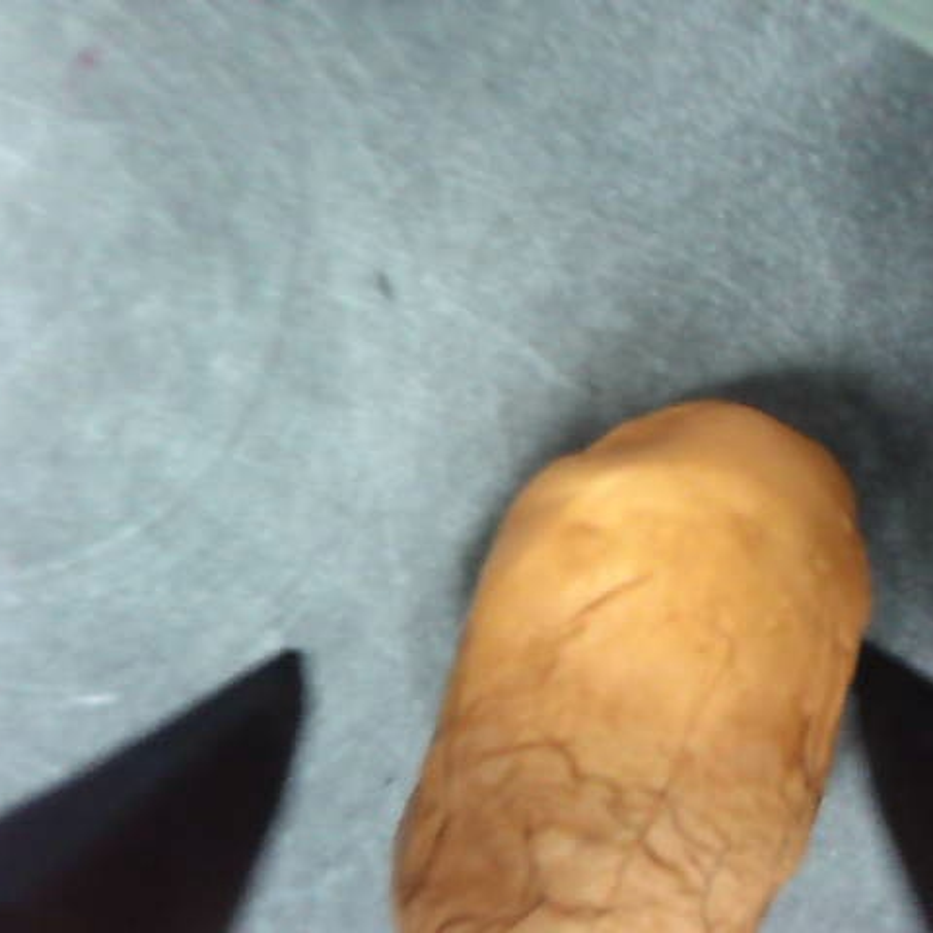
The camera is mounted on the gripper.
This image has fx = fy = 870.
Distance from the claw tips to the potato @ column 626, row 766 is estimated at 1.0 inches.
